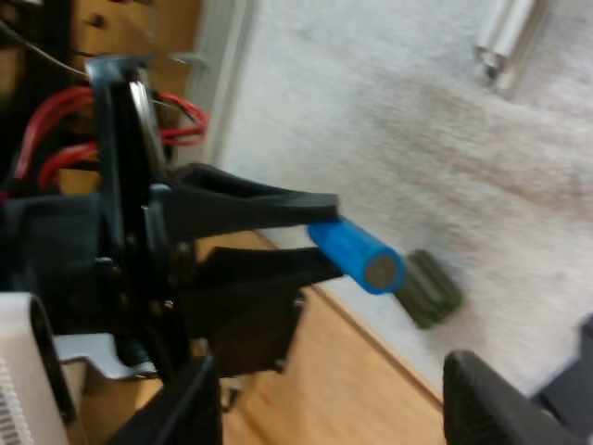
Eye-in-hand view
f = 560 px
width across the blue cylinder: 1.7 cm.
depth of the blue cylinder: 20.1 cm.
